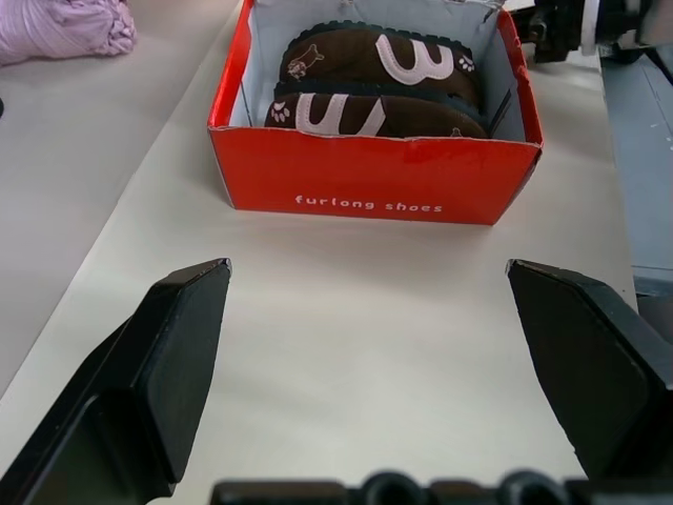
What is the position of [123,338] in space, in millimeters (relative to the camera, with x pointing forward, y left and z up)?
(66, 34, -14)

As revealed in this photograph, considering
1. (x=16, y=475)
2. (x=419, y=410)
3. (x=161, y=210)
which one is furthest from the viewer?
(x=161, y=210)

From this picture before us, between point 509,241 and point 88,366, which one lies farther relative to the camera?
point 509,241

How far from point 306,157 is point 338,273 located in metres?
0.081

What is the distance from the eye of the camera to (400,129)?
0.276m

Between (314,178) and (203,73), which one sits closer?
(314,178)

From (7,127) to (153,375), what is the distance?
15.84 inches

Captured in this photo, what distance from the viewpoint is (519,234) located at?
0.302m

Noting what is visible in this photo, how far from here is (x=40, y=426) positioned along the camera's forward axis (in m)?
0.055

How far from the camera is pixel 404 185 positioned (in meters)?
0.268

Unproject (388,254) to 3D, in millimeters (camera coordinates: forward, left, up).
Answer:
(292, -36, -1)

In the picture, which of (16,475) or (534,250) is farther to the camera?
(534,250)

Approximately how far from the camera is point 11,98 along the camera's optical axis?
0.364m

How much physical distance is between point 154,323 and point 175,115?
1.102ft

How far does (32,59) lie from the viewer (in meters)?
0.389

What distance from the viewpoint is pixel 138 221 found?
30.3 centimetres

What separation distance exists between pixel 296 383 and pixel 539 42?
36.9cm

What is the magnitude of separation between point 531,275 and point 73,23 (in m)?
0.429

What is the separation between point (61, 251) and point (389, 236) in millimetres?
233

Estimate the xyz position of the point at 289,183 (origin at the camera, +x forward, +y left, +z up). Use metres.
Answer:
(0.274, 0.031, 0.046)

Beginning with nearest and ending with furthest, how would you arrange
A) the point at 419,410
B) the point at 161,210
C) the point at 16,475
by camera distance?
the point at 16,475
the point at 419,410
the point at 161,210

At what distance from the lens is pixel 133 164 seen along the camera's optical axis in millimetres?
330

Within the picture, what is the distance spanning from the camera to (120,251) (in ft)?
0.953
